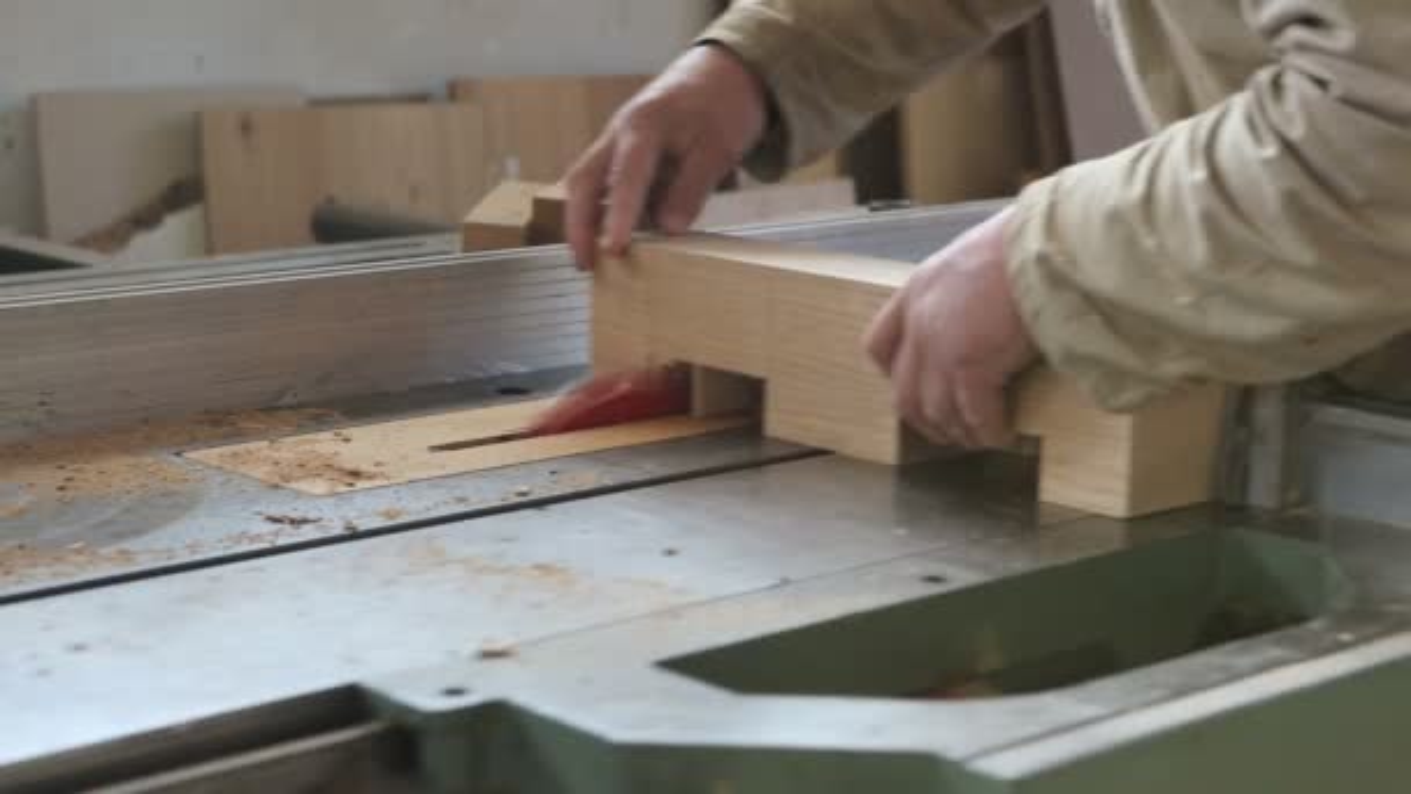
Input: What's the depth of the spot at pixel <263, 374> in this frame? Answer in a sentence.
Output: I'd estimate 1.86 meters.
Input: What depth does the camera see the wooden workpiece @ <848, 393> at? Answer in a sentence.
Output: It's 1.74 meters away.
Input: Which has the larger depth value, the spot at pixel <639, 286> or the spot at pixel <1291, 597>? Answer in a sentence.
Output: The spot at pixel <639, 286>, it's more distant.
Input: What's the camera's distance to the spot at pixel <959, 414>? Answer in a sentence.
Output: It's about 1.64 meters away.
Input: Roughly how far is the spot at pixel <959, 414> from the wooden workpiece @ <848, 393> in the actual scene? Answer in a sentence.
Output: The distance is about 0.11 meters.
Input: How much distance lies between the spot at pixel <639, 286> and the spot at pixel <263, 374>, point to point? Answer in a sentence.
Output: It comes to 0.24 meters.
